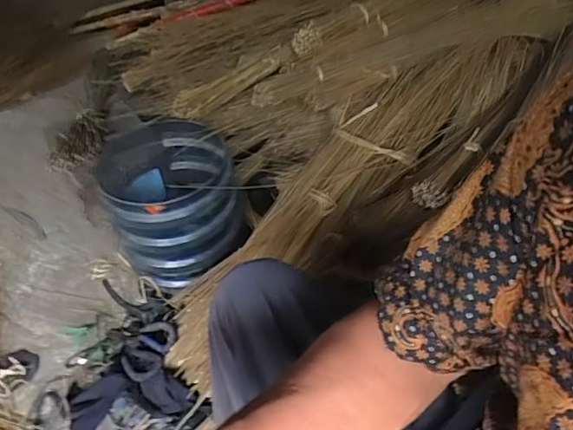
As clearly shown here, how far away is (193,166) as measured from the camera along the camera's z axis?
1114mm

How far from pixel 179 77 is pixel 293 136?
31.0 centimetres

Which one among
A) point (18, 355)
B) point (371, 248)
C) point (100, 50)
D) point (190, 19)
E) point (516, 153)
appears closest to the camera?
point (516, 153)

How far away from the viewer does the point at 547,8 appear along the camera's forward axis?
108.4 cm

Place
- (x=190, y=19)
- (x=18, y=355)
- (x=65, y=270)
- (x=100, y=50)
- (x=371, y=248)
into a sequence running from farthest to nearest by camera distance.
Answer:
(x=100, y=50) > (x=190, y=19) > (x=65, y=270) > (x=18, y=355) > (x=371, y=248)

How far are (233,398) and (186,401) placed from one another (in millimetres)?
311

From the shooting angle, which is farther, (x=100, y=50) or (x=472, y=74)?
(x=100, y=50)

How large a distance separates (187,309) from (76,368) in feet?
0.807

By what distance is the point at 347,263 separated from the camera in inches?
32.58

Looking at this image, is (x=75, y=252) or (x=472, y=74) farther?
(x=75, y=252)

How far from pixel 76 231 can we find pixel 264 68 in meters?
0.604

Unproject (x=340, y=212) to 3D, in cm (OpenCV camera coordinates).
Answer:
(10.4, -0.4, 95.5)

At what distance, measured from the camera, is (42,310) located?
105.8 cm

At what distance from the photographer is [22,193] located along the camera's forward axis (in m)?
1.307

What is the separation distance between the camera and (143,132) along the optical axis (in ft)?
3.354

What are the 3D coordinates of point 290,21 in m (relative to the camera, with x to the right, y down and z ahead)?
(0.010, -0.444, 1.136)

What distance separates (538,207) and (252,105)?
831 mm

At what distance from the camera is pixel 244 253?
3.087ft

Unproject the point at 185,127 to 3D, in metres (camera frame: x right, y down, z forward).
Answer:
(-0.210, -0.182, 1.025)

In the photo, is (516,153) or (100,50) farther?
(100,50)

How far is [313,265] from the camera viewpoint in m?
0.845

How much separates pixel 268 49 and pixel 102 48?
1.120 meters

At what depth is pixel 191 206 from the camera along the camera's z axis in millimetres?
898
